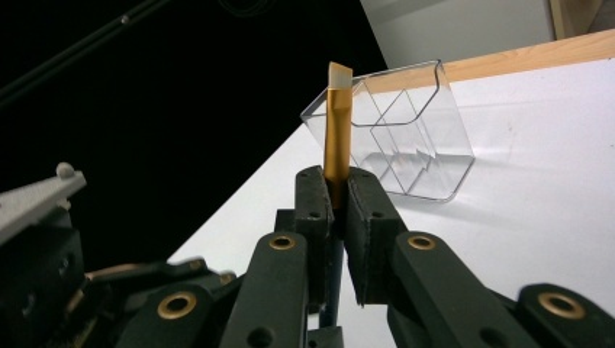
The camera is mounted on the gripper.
quick check: the spot at pixel x=370, y=216 or the spot at pixel x=369, y=167 closer to cam?
spot at pixel x=370, y=216

For this image, determine the depth of the spot at pixel x=406, y=266. (Unit: centimeters)
6.5

Please tell me whether the spot at pixel x=517, y=80 or the spot at pixel x=377, y=226 is farther from the camera.
spot at pixel x=517, y=80

